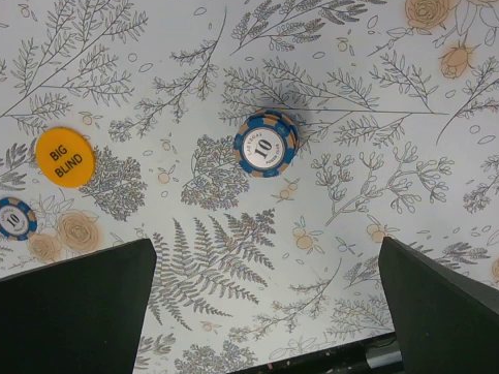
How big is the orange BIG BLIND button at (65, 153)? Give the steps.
True size: about 4.9 cm
Edge pixels: (65, 127), (65, 187)
Size in the image = 187 - 127 = 60 px
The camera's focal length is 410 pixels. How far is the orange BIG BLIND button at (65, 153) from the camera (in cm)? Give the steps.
Depth = focal length * true size / size in the image = 410 * 4.9 / 60 = 33.5 cm
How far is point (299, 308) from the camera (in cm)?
34.7
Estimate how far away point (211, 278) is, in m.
0.347
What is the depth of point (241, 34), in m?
0.273
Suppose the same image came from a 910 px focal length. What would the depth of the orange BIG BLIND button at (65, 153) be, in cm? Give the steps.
Depth = focal length * true size / size in the image = 910 * 4.9 / 60 = 74.3 cm
